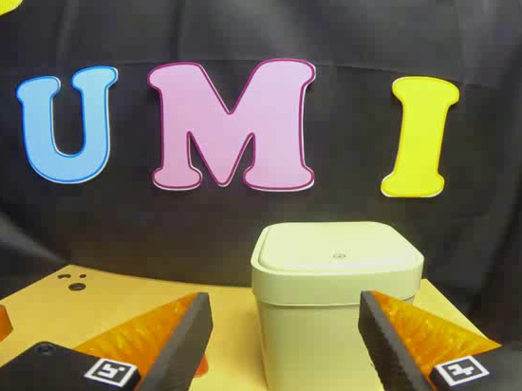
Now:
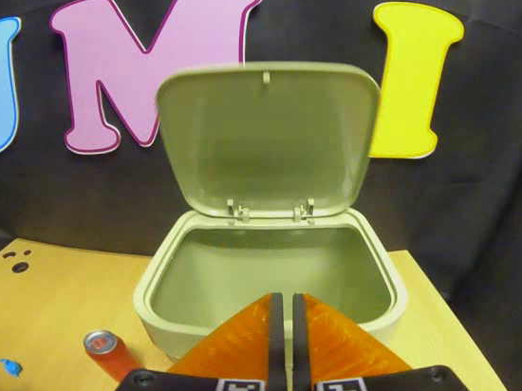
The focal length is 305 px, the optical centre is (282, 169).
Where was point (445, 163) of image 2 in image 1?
[452, 201]
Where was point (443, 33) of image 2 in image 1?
[444, 98]
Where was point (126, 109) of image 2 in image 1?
[210, 157]
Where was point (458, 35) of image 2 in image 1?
[455, 98]
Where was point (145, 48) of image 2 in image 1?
[229, 111]
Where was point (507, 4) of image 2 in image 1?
[494, 67]
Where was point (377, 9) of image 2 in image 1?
[395, 83]
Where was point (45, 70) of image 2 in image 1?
[140, 118]
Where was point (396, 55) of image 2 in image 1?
[409, 118]
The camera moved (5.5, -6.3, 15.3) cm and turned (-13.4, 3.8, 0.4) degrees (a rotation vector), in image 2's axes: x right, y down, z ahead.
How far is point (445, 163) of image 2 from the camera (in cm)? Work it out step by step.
Match in image 1: (452, 201)
Lens distortion: too large to triangulate
Depth by eye ≈ 51.8 cm
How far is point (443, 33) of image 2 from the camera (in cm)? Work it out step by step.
Match in image 1: (444, 98)
Lens distortion: too large to triangulate
Depth by eye ≈ 39.4 cm
